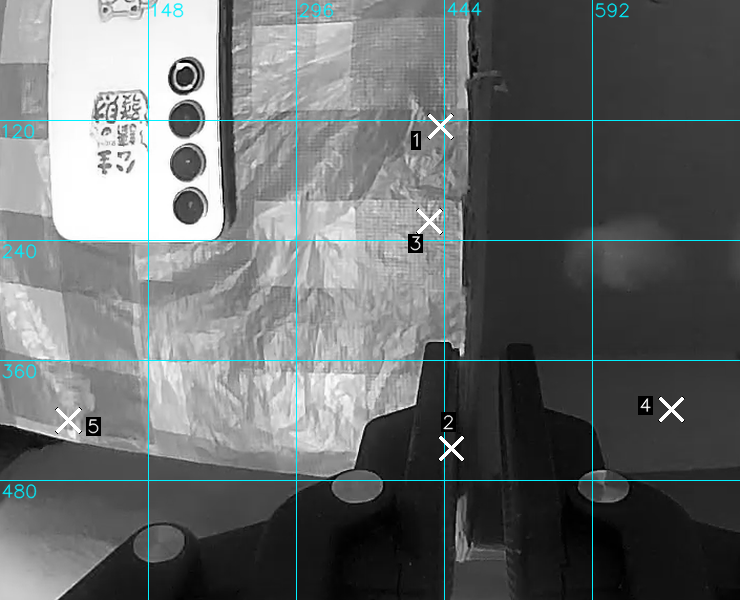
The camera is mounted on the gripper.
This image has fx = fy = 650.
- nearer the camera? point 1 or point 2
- Point 2.
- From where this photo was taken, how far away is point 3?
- 21.0 cm.
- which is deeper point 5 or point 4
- Point 5.
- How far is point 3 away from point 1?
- 3.2 cm.
